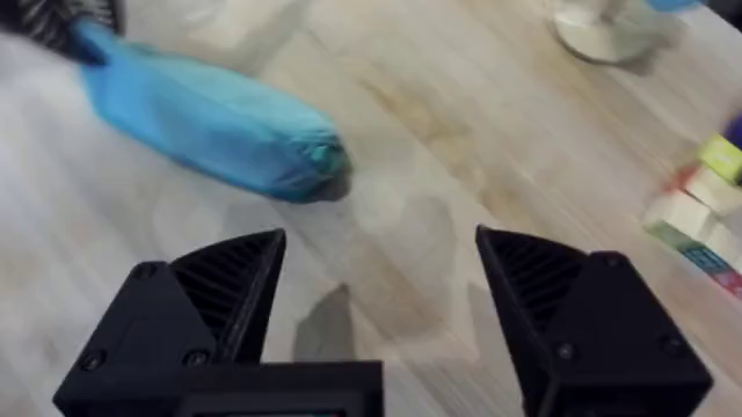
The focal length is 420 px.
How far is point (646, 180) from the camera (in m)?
0.37
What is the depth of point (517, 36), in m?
0.41
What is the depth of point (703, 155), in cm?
34.5
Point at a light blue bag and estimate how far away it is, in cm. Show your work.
Location: (230, 126)
Edge pixels: (84, 67), (339, 171)
Size in the image = √((339 − 84)² + (171 − 67)²) = 275 px
Actual size ≈ 20.9 cm
Depth = focal length × actual size ÷ size in the image = 420 × 20.9 ÷ 275 = 31.9 cm
